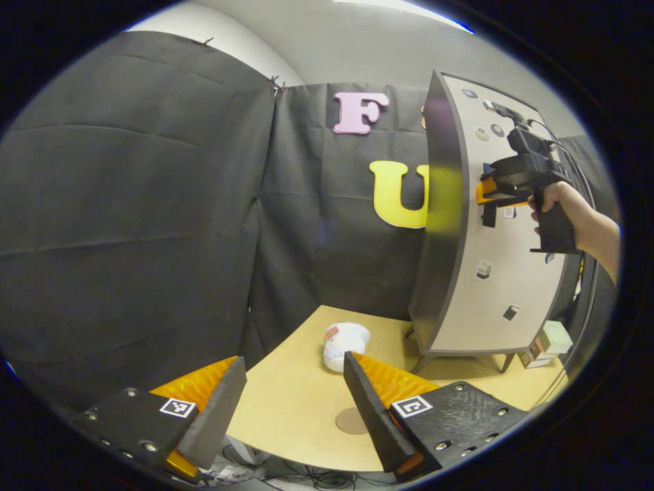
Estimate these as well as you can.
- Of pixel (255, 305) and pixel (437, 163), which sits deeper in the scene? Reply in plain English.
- I think pixel (255, 305).
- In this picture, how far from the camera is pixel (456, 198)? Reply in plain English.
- 41.6 centimeters or so.
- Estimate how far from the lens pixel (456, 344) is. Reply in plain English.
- 42.0 centimeters or so.
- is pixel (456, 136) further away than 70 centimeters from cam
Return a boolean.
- False
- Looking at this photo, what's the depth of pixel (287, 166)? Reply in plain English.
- Roughly 98.7 centimeters from the viewpoint.
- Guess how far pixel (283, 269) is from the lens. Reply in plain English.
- Maybe 102.5 centimeters.
